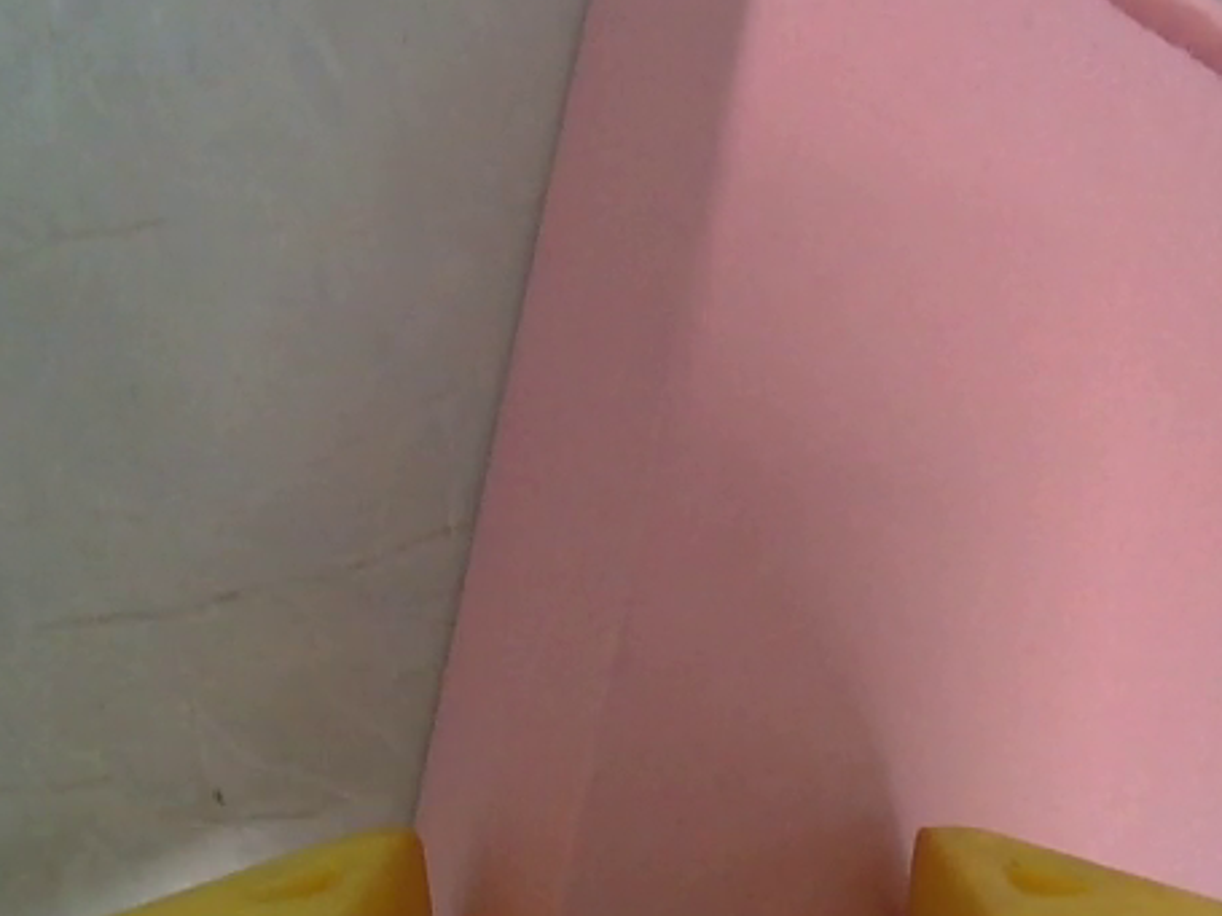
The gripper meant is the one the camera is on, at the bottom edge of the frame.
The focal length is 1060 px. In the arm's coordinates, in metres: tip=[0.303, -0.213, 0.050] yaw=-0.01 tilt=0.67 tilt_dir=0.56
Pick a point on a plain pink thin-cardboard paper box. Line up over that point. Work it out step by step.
Plain pink thin-cardboard paper box: at (976, 463)
Where the gripper would land: (667, 886)
Error right in the image ≈ 0.026 m
Error up in the image ≈ 0.036 m
Image right, in the arm's axes = (cos(yaw), sin(yaw)) = (cos(-0.01), sin(-0.01)) = (1.000, -0.010)
Image up, in the arm's axes = (-sin(yaw), cos(yaw)) = (0.010, 1.000)
Move = error right × image right + error up × image up = 0.026 × (1.000, -0.010) + 0.036 × (0.010, 1.000) = (0.026, 0.036) m
New position = tip + move = (0.303, -0.213) + (0.026, 0.036) = (0.329, -0.177) m
Distance to move = √(0.026² + 0.036²) = 0.044 m
Already lined up (within 0.02 m)? 0.044 ≥ 0.02, so no
